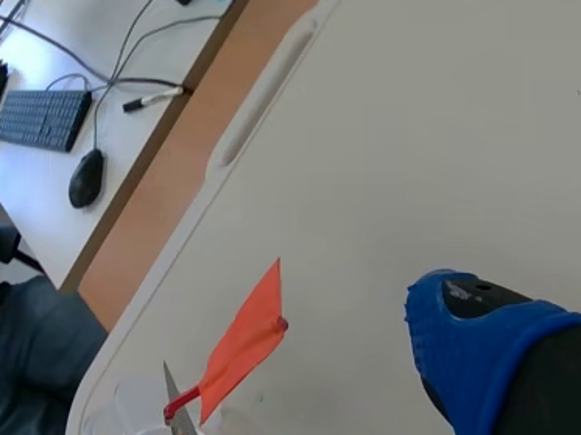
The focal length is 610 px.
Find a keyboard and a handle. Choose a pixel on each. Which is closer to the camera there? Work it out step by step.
Keyboard: pixel (36, 119), depth: about 118.6 cm
Handle: pixel (298, 36), depth: about 39.0 cm
Depths: 39.0 < 118.6
Closer to the camera: handle
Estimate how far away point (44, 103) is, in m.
1.180
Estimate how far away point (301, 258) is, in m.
0.314
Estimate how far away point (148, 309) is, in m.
0.385
